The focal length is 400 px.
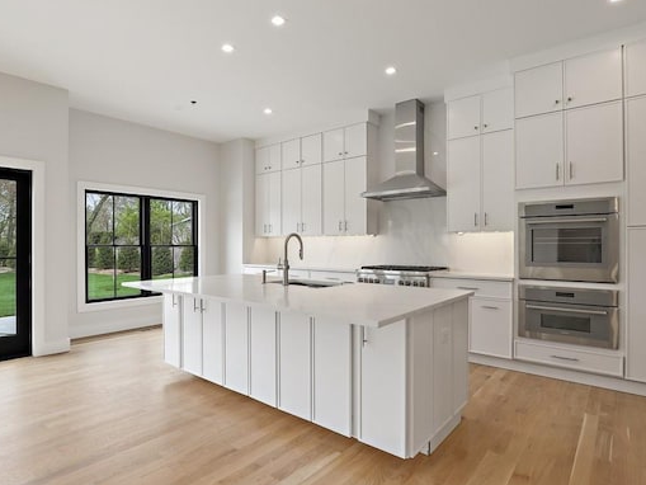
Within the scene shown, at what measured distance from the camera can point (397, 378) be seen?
2.09m

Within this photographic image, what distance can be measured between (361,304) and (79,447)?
185 centimetres

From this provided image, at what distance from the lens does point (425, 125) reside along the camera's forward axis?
4.99 metres

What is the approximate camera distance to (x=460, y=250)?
481 centimetres

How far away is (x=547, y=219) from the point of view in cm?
362

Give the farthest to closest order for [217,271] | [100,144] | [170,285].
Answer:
[217,271] → [100,144] → [170,285]

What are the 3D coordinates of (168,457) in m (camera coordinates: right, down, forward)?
(-0.87, 1.20, 2.19)

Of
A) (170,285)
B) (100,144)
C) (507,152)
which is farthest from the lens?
(100,144)

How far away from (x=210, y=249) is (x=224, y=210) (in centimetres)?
72

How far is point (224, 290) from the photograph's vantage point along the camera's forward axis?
285cm

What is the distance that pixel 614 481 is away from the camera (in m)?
2.04

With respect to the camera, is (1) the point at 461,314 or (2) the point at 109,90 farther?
(2) the point at 109,90

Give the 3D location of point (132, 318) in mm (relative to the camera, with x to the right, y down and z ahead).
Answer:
(-2673, 1058, 5486)

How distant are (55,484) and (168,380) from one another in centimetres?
149

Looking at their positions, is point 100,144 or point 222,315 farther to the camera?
point 100,144

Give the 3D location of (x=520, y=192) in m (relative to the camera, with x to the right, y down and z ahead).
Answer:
(1.86, -0.47, 3.78)

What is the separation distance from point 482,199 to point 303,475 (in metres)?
3.28

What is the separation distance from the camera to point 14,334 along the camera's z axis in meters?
4.07

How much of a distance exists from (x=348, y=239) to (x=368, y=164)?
46.9 inches

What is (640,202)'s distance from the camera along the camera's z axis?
3.21 meters

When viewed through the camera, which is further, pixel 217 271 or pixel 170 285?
pixel 217 271

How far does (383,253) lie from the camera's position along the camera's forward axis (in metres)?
5.46

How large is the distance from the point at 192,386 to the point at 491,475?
231 centimetres
